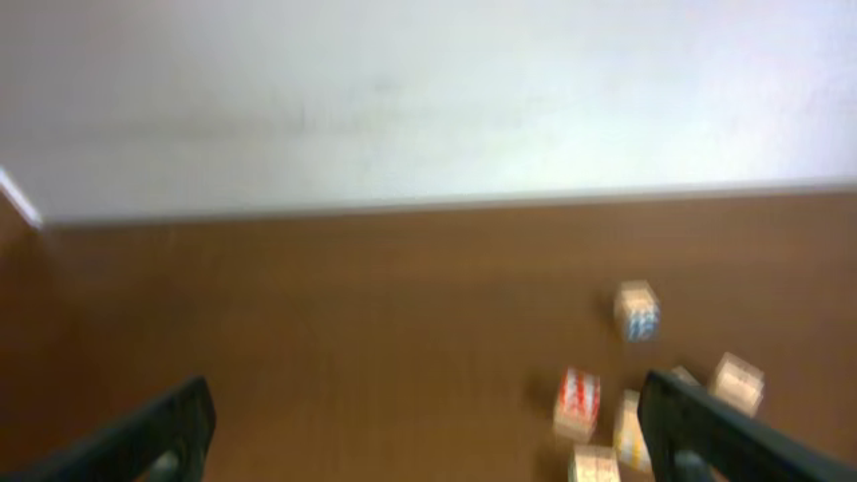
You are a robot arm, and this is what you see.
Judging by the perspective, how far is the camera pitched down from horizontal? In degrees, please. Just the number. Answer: 41
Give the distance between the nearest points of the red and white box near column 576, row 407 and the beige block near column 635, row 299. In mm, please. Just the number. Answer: 62
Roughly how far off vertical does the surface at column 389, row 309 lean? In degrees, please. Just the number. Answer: 90
